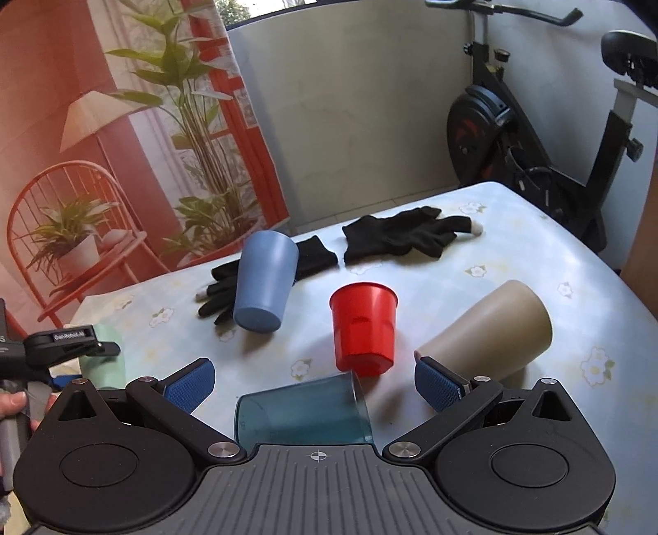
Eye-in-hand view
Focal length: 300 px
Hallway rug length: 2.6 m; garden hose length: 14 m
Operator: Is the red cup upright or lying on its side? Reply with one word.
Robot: Upright
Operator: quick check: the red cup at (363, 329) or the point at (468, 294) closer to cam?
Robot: The red cup at (363, 329).
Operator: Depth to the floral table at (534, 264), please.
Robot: Around 11.9 inches.
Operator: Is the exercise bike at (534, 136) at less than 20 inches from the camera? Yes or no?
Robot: No.
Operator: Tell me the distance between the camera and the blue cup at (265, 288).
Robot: Around 12.6 inches.
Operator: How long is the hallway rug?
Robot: The hallway rug is 2.6 m long.
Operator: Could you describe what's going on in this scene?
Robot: A gripper with open jaws faces a table with a pale floral covering, where several plastic cups and a pair of dark gloves are laid out. Behind the table there is an exercise bike by the wall and a large printed picture of plants and a red chair. Part of a hand and another black device can be seen at the left edge.
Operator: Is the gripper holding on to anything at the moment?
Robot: No, its jaws are open and nothing is held between them.
